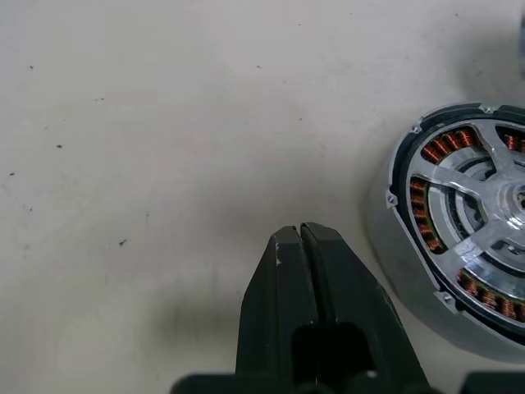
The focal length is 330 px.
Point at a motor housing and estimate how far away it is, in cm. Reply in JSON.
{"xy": [464, 226], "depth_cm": 10.9}
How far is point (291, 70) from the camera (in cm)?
15.9
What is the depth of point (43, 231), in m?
0.117
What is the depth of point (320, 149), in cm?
14.1
